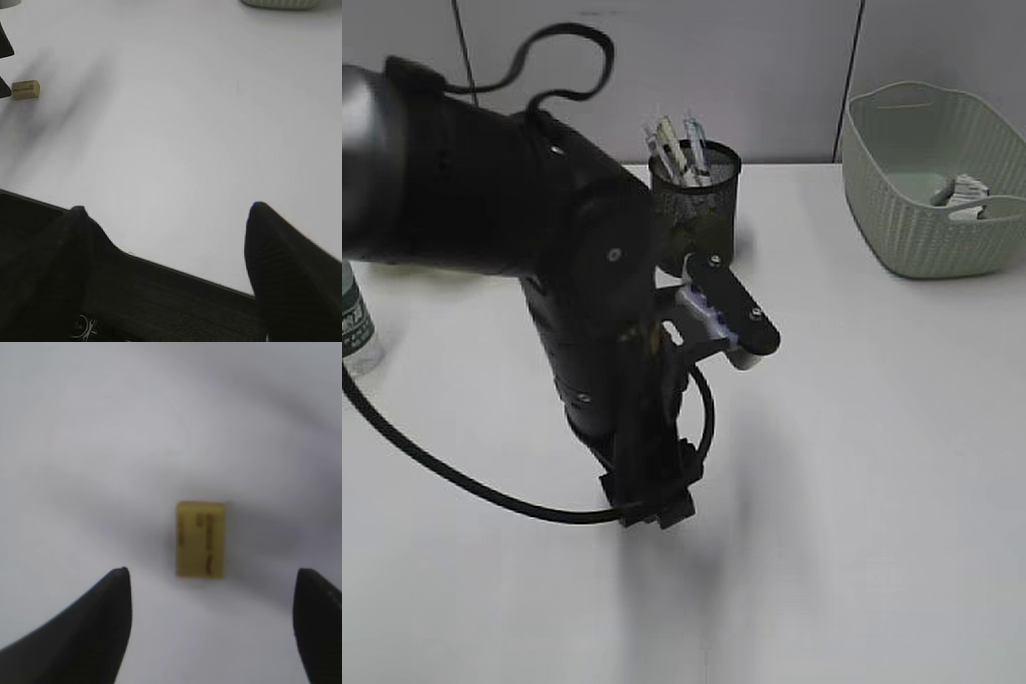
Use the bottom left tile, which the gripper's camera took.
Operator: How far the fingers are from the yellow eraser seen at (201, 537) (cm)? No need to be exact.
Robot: 3 centimetres.
